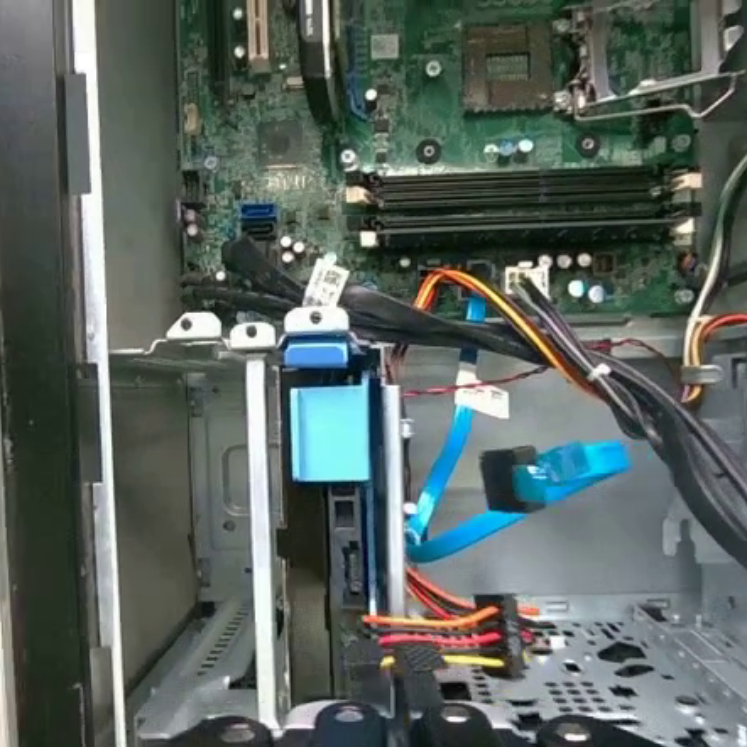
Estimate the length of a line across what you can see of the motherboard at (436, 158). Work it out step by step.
Physical span: about 24.4 cm
Edge pixels: (183, 158), (697, 158)
Apparent span = 697 - 183 = 514 px
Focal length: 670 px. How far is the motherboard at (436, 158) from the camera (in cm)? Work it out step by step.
Depth = focal length * physical span / apparent span = 670 * 24.4 / 514 = 31.8 cm
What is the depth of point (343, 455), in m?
0.185
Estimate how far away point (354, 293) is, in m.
0.255
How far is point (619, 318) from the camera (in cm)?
32.1
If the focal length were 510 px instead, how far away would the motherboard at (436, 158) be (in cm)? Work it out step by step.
Depth = focal length * physical span / apparent span = 510 * 24.4 / 514 = 24.2 cm
